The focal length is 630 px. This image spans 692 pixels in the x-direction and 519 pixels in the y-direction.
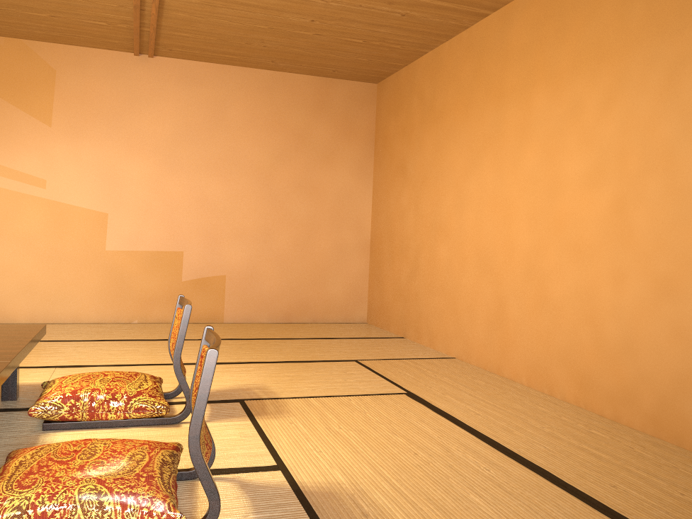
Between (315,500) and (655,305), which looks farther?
(655,305)

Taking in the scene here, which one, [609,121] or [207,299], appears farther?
[207,299]

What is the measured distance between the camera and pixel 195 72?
19.6 feet

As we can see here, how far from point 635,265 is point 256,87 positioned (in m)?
4.19

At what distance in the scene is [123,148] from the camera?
5.80 meters

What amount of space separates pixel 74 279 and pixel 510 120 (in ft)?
13.2

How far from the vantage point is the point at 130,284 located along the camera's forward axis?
19.2 ft

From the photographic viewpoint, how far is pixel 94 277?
576cm

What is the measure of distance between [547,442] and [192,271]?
161 inches

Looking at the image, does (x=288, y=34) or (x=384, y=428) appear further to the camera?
(x=288, y=34)

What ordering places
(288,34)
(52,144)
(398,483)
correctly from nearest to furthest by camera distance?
(398,483)
(288,34)
(52,144)

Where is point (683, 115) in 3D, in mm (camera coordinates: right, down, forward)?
(1530, -655, 2877)

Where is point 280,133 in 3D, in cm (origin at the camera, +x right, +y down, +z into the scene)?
(-65, -125, 626)

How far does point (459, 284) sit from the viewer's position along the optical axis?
478 centimetres

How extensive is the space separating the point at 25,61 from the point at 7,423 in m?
3.94

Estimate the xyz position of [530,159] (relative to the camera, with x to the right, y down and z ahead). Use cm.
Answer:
(116, -63, 397)

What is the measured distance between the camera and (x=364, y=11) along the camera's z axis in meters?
4.52

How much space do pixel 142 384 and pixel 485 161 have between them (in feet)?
9.20

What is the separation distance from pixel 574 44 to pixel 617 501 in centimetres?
254

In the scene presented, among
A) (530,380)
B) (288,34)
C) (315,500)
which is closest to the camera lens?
(315,500)

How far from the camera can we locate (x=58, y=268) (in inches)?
223

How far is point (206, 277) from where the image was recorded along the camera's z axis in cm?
609

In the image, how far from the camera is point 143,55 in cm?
582
